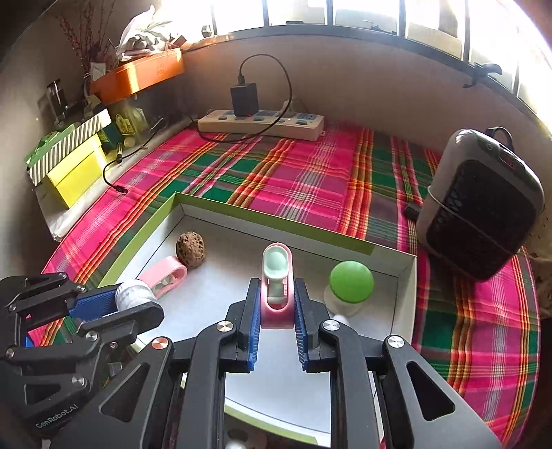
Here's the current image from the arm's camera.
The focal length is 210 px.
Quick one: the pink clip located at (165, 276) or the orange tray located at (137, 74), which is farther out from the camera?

That's the orange tray.

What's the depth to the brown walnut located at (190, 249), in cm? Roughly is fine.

17 cm, roughly.

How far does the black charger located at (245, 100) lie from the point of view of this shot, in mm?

Maybe 350 mm.

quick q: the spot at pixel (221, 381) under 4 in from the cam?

Yes

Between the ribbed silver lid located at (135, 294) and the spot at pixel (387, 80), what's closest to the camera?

The ribbed silver lid located at (135, 294).

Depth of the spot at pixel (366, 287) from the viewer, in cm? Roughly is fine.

Roughly 13 cm from the viewpoint.

